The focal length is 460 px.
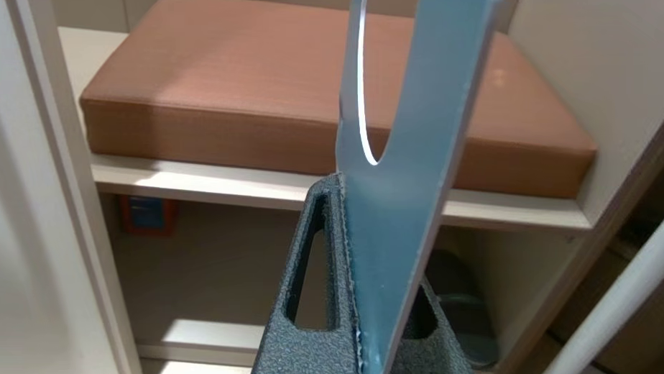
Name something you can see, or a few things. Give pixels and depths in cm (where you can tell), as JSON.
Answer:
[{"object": "sign", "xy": [405, 171]}, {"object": "cushion", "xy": [240, 78], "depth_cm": 63.6}]

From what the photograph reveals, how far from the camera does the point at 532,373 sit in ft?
2.93

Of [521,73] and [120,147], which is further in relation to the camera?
[521,73]

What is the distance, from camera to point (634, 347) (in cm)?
87.9

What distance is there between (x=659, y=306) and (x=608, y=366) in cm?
18.9

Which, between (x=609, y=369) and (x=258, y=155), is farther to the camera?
(x=609, y=369)

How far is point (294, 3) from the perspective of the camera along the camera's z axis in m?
0.92

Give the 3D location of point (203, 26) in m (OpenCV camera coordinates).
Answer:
(-0.213, -0.260, 0.759)

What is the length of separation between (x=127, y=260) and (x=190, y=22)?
1.569 ft

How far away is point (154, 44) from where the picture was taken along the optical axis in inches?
27.01

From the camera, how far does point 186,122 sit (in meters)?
0.58

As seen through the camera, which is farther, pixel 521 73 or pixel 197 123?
pixel 521 73

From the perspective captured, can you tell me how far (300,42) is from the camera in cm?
76.1

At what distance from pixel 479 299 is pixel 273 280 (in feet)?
1.33

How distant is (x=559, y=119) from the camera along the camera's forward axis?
667 millimetres

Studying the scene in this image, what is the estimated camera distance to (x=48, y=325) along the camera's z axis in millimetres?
591

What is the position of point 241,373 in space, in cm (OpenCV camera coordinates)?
(-17.0, 34.5, 82.6)

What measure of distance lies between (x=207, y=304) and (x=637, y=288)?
2.233 ft
